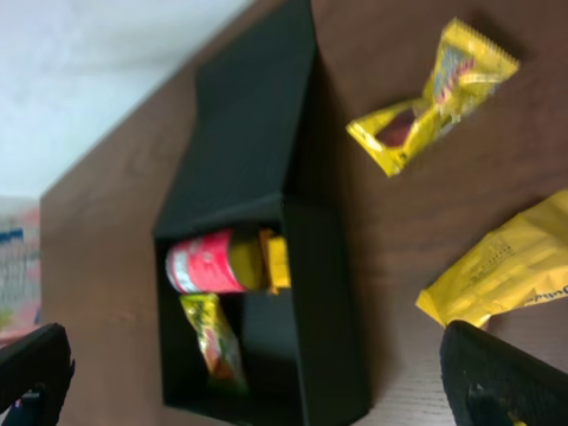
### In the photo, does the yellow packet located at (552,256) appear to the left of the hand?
No.

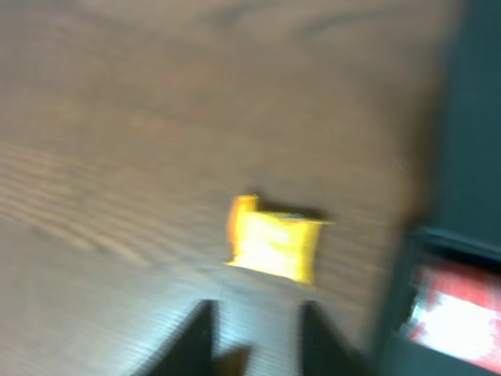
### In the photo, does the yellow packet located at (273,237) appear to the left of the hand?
No.

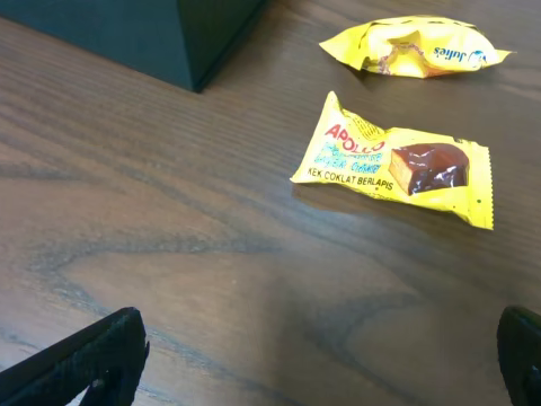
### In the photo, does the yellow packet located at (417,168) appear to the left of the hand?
No.

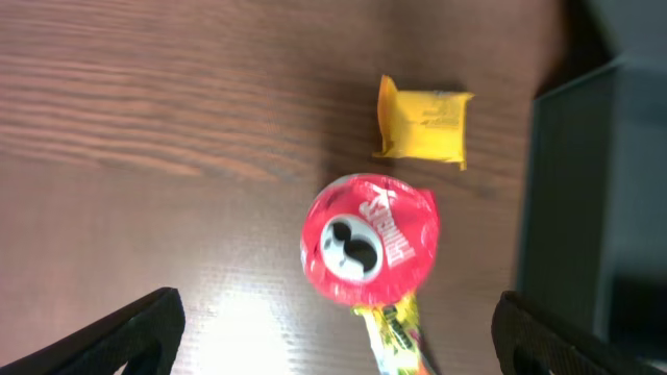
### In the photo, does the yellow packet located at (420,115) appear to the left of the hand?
No.

